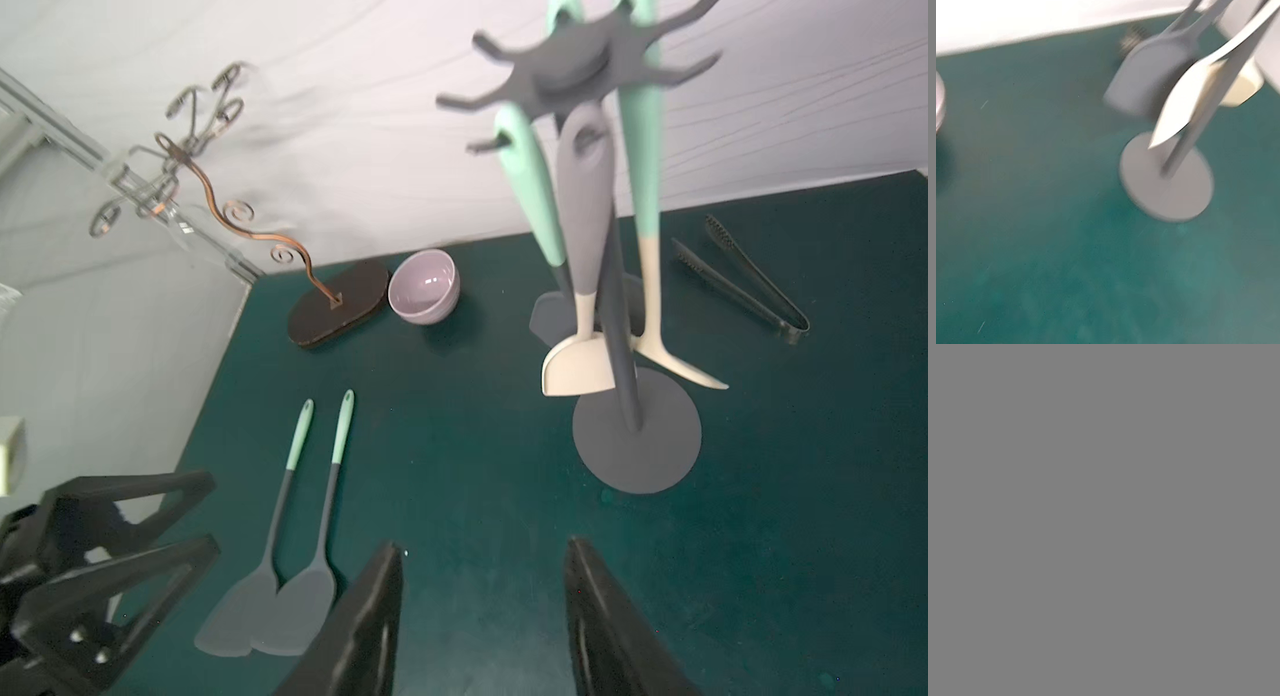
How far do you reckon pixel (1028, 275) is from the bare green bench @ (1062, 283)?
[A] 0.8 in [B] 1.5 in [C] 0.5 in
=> [B]
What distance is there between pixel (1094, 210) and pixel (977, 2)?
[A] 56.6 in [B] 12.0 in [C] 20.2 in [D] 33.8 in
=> [B]
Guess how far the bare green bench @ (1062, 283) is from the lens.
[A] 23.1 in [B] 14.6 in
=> [B]
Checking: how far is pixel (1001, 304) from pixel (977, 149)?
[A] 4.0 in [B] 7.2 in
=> [B]
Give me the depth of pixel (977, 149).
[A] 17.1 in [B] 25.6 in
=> [A]
